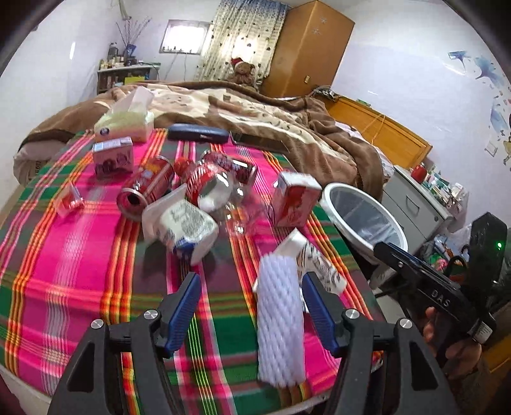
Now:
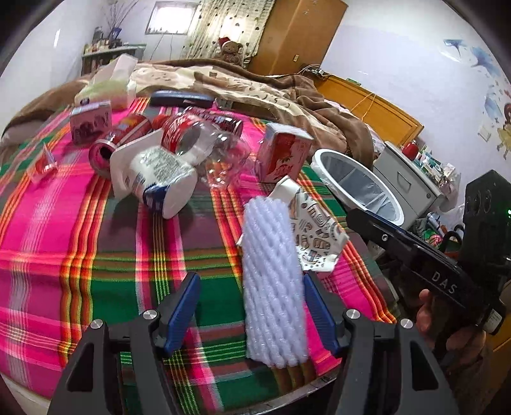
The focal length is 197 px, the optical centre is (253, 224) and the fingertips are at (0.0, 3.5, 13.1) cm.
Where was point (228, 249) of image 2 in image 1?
[245, 292]
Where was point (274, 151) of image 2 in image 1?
[286, 200]
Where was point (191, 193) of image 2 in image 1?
[213, 242]
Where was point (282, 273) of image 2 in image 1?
[288, 319]
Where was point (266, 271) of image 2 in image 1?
[275, 316]
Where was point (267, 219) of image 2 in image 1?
[278, 275]
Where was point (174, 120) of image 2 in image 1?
[195, 169]
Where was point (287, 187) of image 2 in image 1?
[296, 241]
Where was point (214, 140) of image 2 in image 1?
[231, 190]
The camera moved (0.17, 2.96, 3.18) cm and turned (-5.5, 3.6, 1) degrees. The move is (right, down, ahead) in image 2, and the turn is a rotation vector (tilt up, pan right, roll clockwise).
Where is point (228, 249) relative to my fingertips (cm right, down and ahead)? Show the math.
Match in image 1: (245, 292)
Lens distortion: too large to triangulate
Depth ≈ 16.4 cm
Right of the camera = (x - centre x) × depth / focal length = (228 - 253) × 16.4 / 197 = -2.1 cm
Down from the camera = (y - centre y) × depth / focal length = (249 - 224) × 16.4 / 197 = 2.1 cm
From the fingertips = (right, down, depth) - fingertips = (-2.1, 2.1, 16.4) - (0.0, 3.5, 13.1) = (-2.1, -1.4, 3.3) cm
Between the fingers? no
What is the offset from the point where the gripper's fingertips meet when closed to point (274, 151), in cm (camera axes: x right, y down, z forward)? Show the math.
Match in image 1: (286, 200)
Lens distortion: too large to triangulate
Depth ≈ 21.7 cm
Right of the camera ≈ 2.4 cm
Down from the camera ≈ -8.5 cm
From the fingertips = (right, down, depth) - fingertips = (2.4, -8.5, 21.7) - (0.0, 3.5, 13.1) = (2.4, -12.0, 8.6) cm
Between the fingers? no
